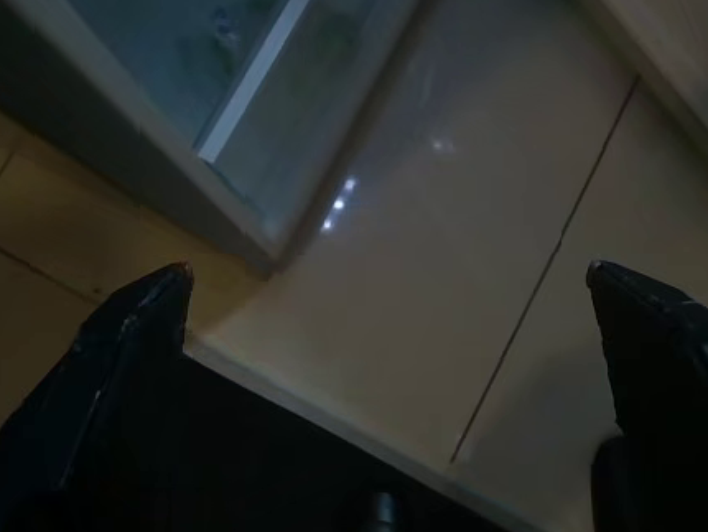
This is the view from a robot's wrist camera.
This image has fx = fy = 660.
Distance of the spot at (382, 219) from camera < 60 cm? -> no
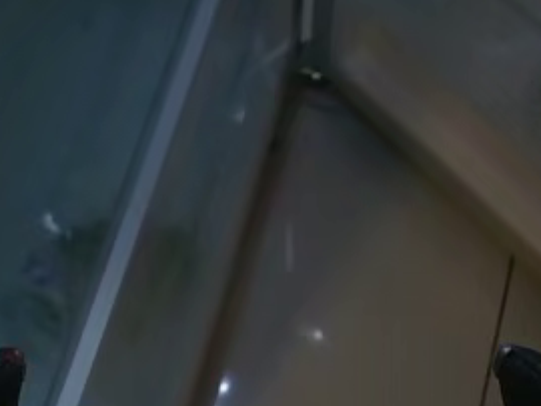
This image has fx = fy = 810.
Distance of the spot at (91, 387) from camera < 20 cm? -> no
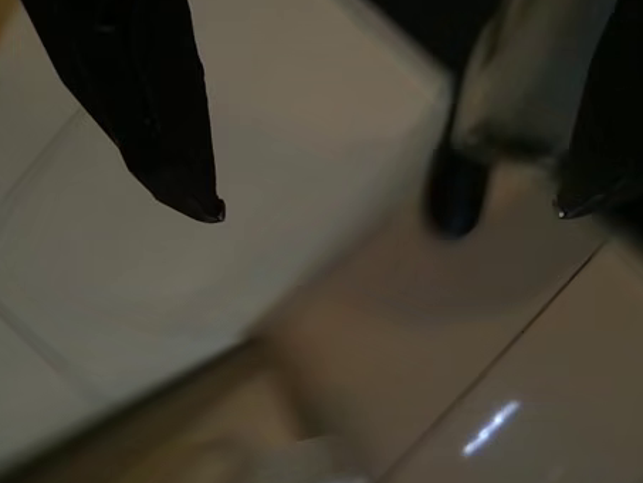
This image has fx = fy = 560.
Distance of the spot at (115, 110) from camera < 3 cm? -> no
